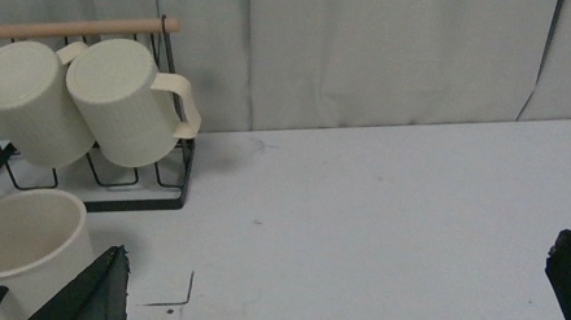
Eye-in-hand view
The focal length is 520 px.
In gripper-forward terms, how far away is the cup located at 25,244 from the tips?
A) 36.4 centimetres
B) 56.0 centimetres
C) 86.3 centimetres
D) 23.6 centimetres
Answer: D)
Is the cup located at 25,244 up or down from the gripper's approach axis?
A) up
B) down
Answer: B)
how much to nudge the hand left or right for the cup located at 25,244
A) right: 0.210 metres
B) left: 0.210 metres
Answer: B)
